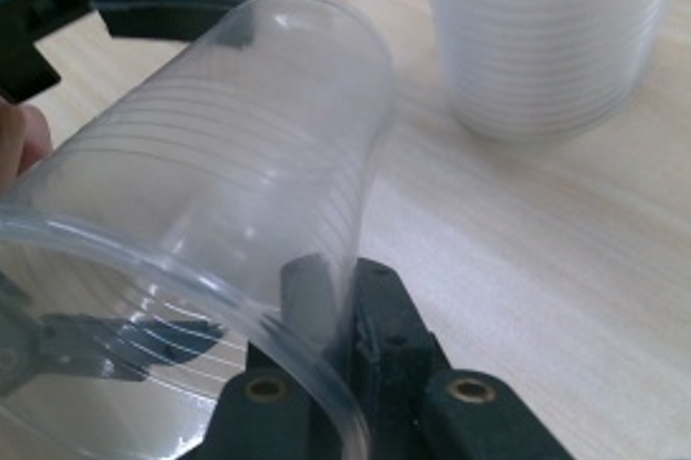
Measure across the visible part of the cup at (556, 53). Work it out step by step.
Actual span ≈ 6.6 cm
Endpoints: (439, 53), (649, 53)
Span in the image = 649 − 439 = 210 px
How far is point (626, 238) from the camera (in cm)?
17.1
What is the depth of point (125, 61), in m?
0.294
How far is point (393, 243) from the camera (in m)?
0.197
